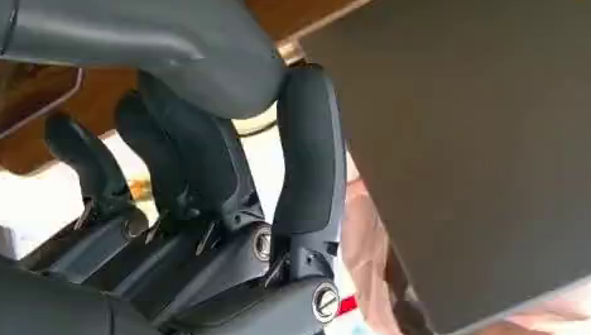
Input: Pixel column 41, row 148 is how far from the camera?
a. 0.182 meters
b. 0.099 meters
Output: a
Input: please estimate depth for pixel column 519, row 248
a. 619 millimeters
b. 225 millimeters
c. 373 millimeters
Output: b
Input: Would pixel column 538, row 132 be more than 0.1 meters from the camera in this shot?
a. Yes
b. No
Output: a
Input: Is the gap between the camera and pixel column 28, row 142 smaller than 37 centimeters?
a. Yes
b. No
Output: a
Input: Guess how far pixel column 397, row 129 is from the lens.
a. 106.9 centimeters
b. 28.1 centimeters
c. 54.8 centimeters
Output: b
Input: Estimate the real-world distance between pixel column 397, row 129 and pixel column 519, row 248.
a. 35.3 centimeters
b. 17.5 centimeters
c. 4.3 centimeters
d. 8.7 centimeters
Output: d
